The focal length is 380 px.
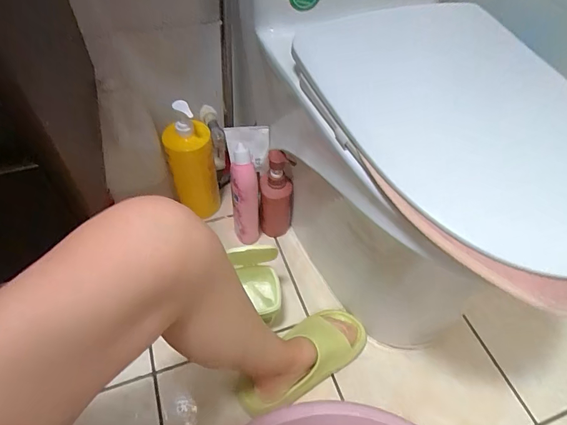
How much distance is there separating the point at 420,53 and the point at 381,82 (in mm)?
100

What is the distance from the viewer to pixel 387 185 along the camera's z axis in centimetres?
43.0

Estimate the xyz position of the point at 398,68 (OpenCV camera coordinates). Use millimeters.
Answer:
(236, -295, 785)

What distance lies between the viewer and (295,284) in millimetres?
818

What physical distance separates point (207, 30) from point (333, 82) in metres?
0.280

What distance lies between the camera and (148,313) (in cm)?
30.6

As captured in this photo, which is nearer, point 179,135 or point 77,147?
point 77,147

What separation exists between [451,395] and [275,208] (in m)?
0.492

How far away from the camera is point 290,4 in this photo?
0.625 metres

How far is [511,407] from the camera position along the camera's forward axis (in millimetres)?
649

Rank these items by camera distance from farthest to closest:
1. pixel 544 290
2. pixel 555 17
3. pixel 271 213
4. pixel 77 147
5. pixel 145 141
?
pixel 555 17, pixel 271 213, pixel 145 141, pixel 77 147, pixel 544 290

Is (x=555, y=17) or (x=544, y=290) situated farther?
(x=555, y=17)

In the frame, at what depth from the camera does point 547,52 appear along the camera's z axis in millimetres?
1152

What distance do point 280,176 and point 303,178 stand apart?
5.2 centimetres

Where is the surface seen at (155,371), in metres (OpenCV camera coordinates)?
(-0.234, 0.290, 0.698)

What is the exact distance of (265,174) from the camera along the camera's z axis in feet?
2.805

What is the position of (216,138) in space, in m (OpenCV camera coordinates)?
(-0.143, -0.159, 0.820)

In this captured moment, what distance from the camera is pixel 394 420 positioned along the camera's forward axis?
505mm

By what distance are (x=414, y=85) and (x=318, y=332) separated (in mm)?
563

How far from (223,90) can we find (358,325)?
59.2cm

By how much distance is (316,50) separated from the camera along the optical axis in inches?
28.53

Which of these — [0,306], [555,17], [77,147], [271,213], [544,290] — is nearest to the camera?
[0,306]
